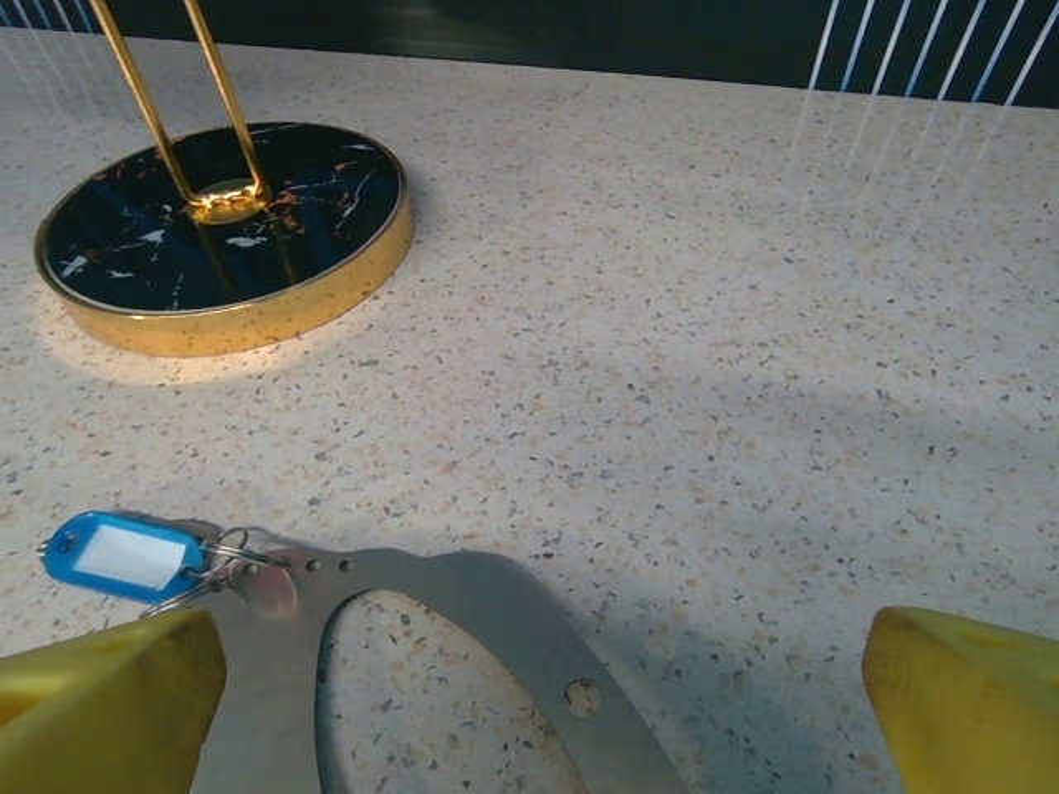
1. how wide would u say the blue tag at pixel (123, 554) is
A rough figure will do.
The breadth of the blue tag at pixel (123, 554) is about 2 centimetres.
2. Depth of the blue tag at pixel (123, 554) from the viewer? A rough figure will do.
The blue tag at pixel (123, 554) is at a depth of 19 centimetres.
